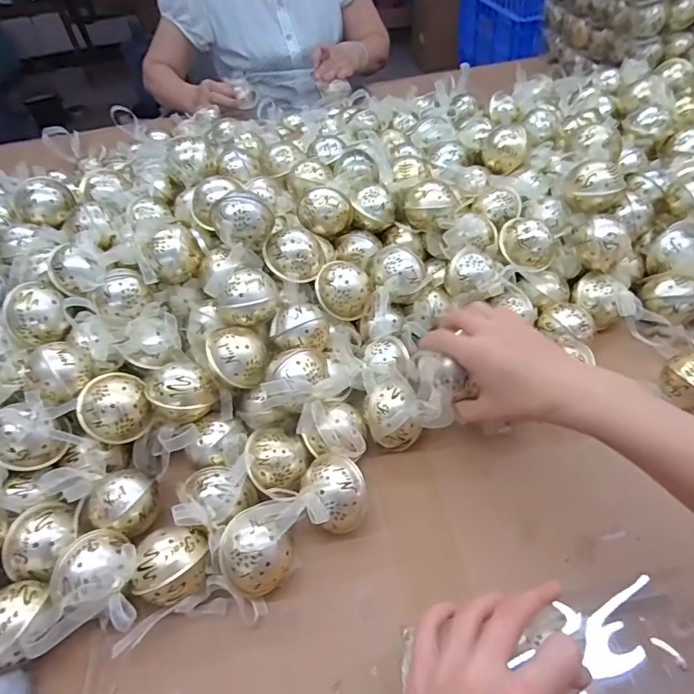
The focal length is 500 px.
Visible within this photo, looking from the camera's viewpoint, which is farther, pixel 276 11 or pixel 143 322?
pixel 276 11

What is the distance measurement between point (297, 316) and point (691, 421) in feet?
0.987

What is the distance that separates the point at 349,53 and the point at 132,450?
3.119ft

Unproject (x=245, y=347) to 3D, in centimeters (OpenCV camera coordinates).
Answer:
(-8.7, 0.1, 43.2)

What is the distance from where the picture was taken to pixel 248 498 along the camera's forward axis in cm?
40.2

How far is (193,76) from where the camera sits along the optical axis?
1.203 metres

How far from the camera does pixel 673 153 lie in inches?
25.37

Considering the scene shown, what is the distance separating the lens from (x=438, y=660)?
0.903 feet

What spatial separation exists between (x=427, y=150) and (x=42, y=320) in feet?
1.678

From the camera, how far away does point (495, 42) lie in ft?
4.677

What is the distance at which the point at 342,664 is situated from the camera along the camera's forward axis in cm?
34.5

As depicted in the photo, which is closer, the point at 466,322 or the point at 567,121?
the point at 466,322

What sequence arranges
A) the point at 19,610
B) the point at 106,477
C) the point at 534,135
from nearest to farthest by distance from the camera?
the point at 19,610 → the point at 106,477 → the point at 534,135

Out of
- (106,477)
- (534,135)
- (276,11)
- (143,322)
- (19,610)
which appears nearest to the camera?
(19,610)

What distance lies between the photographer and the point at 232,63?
1197 millimetres

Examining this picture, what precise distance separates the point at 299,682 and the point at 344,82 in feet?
3.323

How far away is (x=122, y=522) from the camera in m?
0.393

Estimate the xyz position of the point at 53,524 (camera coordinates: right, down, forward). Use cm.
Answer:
(-22.7, 13.7, 38.9)

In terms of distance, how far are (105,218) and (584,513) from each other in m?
0.524

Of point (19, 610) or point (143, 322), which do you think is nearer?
point (19, 610)

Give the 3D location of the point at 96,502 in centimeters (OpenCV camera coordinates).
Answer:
(-19.9, 12.3, 39.9)

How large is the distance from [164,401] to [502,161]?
1.532 ft

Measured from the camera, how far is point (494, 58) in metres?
1.444
